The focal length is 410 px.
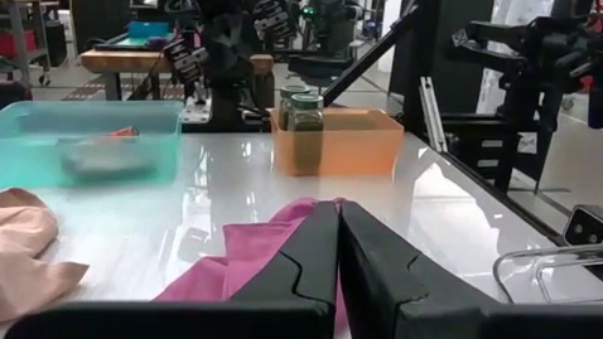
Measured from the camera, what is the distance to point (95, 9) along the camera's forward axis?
15.496ft

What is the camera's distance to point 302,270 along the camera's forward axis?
0.07 metres

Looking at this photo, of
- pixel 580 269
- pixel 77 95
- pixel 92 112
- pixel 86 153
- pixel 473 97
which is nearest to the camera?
pixel 580 269

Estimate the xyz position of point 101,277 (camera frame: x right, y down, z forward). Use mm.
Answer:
(-176, 95, 363)

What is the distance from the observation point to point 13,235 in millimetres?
367

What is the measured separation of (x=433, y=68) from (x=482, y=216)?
0.36 metres

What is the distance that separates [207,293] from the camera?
31.0 centimetres

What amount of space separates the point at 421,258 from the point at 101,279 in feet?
1.17

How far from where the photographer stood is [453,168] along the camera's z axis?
636 mm

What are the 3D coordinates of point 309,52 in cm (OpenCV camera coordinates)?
(4.7, -67.1, 230.8)

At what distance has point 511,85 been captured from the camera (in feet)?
2.73

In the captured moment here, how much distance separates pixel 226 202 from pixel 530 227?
361 millimetres

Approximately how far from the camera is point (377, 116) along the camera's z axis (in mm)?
671

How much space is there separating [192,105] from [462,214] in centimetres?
57.4

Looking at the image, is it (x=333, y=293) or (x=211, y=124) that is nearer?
(x=333, y=293)

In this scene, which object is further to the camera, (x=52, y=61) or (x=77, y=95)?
(x=52, y=61)

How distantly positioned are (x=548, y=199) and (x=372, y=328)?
2781 millimetres

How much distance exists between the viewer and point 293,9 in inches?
23.80

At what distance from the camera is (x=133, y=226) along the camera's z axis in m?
0.44

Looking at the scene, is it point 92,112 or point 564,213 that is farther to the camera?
point 564,213

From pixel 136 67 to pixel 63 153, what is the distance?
1.27m

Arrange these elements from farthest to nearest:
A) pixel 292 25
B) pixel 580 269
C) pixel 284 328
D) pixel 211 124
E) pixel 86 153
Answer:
pixel 211 124, pixel 292 25, pixel 86 153, pixel 580 269, pixel 284 328

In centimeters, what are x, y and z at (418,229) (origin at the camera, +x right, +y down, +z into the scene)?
(13.0, 6.7, 45.9)
